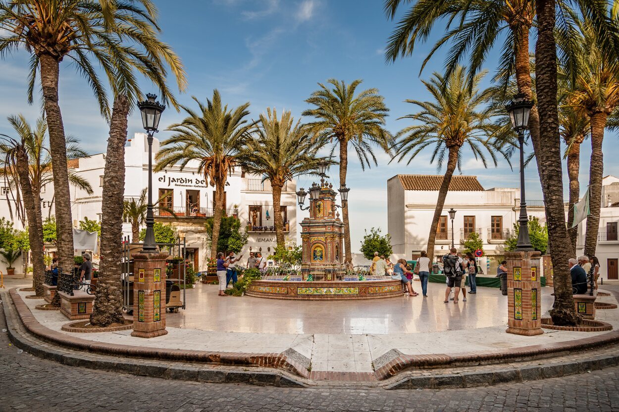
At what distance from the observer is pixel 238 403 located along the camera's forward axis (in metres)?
5.45

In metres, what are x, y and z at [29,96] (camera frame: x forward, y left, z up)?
(17.14, 9.78, 3.81)

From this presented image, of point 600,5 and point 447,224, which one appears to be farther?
point 447,224

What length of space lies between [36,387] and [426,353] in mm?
5153

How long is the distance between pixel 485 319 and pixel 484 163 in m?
18.7

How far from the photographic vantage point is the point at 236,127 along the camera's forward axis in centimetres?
2747

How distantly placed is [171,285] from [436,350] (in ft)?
23.4

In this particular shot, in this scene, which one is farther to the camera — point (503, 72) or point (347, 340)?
point (503, 72)

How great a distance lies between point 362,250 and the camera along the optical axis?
34.6 meters

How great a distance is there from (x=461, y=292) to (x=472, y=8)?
10720mm

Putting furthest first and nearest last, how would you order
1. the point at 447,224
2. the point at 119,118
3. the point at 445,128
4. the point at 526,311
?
the point at 447,224 > the point at 445,128 > the point at 119,118 > the point at 526,311

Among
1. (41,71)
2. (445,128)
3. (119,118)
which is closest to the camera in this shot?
(119,118)

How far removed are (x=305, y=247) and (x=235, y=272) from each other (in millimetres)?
2868

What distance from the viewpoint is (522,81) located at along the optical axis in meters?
13.5

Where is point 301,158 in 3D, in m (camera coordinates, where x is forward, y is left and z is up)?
(29.02, 0.48, 2.83)

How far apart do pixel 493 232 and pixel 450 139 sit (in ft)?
53.4

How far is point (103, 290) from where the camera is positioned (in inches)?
370

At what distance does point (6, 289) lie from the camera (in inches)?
882

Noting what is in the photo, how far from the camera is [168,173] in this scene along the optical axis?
36.3 m

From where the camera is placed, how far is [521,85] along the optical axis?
531 inches

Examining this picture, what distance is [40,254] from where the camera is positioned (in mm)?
17422

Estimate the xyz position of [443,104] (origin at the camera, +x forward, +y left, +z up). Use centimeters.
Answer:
(2514, -689, 521)
